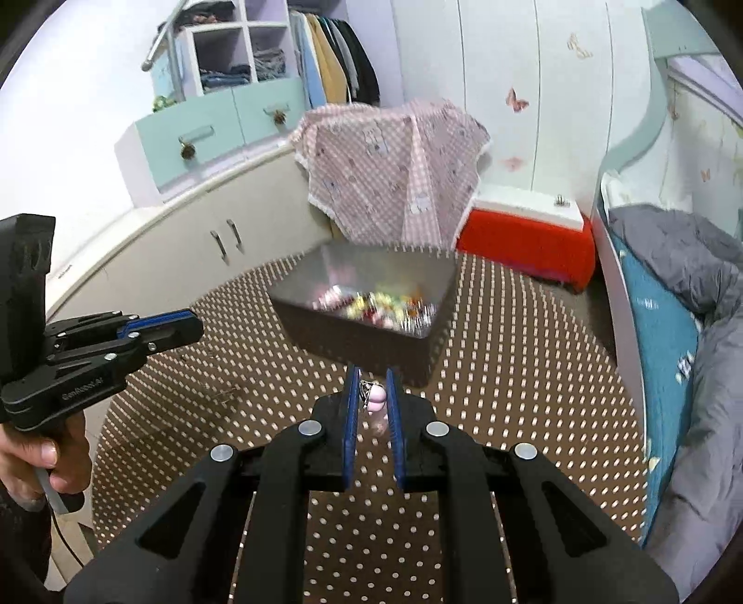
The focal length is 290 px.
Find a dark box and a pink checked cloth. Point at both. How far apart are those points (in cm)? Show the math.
Dark box: pixel (390, 271), depth ≈ 28.1 cm
Pink checked cloth: pixel (393, 174), depth ≈ 90.5 cm
Gap in the image plane ≈ 40.8 cm
Depth gap = 90.5 - 28.1 = 62.4 cm
Total distance = √(gap in the image plane² + depth gap²) = √(40.8² + 62.4²) = 74.6 cm
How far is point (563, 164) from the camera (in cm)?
112.4
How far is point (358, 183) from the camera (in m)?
1.003
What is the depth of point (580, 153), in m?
1.028
